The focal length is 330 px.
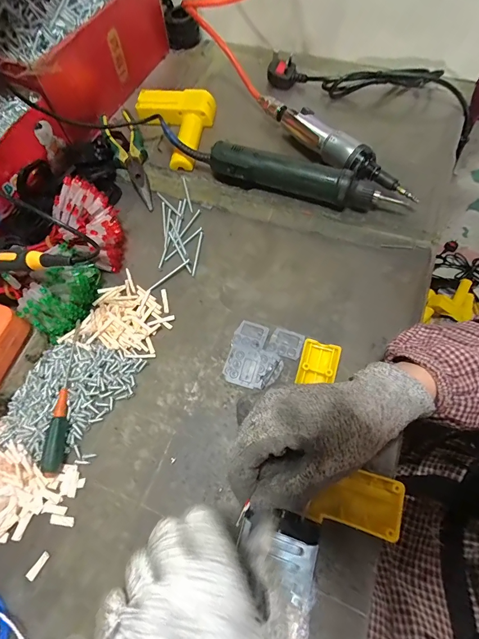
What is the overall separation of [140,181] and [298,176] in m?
0.209

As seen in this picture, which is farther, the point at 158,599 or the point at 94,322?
the point at 94,322

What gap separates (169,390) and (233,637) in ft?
0.677

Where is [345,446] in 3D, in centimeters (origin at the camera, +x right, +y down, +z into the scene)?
(7.1, 8.5, 22.2)

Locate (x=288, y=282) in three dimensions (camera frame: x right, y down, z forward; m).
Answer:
(0.056, -0.043, 0.380)

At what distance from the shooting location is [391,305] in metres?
0.361

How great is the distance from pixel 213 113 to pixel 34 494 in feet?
1.761

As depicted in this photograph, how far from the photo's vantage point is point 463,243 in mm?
1266

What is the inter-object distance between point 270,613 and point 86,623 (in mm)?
169

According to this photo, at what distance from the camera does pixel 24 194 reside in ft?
1.365

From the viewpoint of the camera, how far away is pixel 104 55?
479 mm

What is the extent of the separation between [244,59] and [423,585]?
0.802 m

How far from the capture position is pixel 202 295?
1.244ft

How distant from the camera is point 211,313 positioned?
37.0 cm

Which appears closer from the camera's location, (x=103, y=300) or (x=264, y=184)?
(x=103, y=300)

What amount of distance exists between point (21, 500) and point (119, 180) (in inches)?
15.44

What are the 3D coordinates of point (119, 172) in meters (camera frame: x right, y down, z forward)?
(-0.168, -0.206, 0.465)

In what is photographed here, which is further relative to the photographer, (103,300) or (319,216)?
(319,216)

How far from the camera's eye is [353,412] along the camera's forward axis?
0.754 ft

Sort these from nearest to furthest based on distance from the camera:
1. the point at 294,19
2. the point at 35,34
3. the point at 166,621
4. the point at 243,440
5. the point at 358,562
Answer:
1. the point at 166,621
2. the point at 243,440
3. the point at 358,562
4. the point at 35,34
5. the point at 294,19

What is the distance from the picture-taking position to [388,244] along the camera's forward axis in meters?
0.392

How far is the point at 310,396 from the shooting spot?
0.770 ft

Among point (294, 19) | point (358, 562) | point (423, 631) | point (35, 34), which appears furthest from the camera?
point (294, 19)
